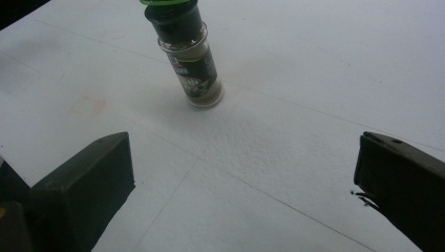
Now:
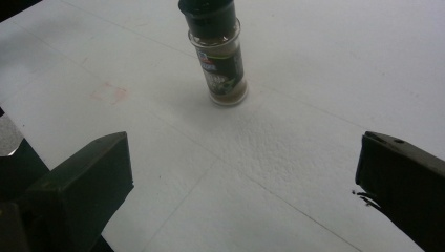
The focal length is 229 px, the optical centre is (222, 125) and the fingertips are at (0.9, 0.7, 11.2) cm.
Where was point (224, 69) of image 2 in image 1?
[196, 71]
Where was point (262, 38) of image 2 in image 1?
[235, 40]
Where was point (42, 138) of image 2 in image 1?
[21, 157]
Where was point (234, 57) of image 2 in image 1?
[205, 59]
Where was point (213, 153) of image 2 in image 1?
[193, 154]
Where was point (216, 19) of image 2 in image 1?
[182, 23]
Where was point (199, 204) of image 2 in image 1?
[183, 205]
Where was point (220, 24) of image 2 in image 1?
[187, 28]
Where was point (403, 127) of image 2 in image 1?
[371, 112]
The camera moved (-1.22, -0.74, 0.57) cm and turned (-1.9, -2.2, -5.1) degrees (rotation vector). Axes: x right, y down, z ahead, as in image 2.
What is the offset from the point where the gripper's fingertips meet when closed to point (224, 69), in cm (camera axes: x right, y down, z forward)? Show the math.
Match in image 1: (196, 71)
Lens distortion: small
Corrected for the turn = (196, 71) rotated by (1.9, 2.2, 5.1) degrees = (210, 61)
Shift in x = 210 - 224 = -14 px
Pixels from centre = 210 - 222 = -12 px
Depth = (focal length * move right - pixels from centre * move ahead) / shift = (229 * (-1.22) - (-12) * 0.57) / (-14) = (-279.38 - (-6.84)) / (-14) = -272.54 / (-14) = 19.5 cm
Right of the camera = (x - centre x) * depth / focal length = (224 - 222) * 19.5 / 229 = 0.2 cm
Down from the camera = (y - centre y) * depth / focal length = (69 - 125) * 19.5 / 229 = -4.8 cm
From the fingertips = (right, down, depth) - fingertips = (0.2, -4.8, 19.5) - (0.9, 0.7, 11.2) = (-0.7, -5.5, 8.3) cm
Between the fingers? no
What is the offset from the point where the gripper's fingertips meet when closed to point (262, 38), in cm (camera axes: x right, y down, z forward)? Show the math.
Match in image 1: (235, 40)
Lens distortion: small
Corrected for the turn = (235, 40) rotated by (1.9, 2.2, 5.1) degrees = (252, 33)
Shift in x = 252 - 262 = -10 px
Pixels from centre = 252 - 222 = 30 px
Depth = (focal length * move right - pixels from centre * move ahead) / shift = (229 * (-1.22) - 30 * 0.57) / (-10) = (-279.38 - 17.1) / (-10) = -296.48 / (-10) = 29.6 cm
Right of the camera: about 5.3 cm
Down from the camera: about -11.4 cm
From the fingertips = (right, down, depth) - fingertips = (5.3, -11.4, 29.6) - (0.9, 0.7, 11.2) = (4.4, -12.1, 18.4) cm
Between the fingers? no
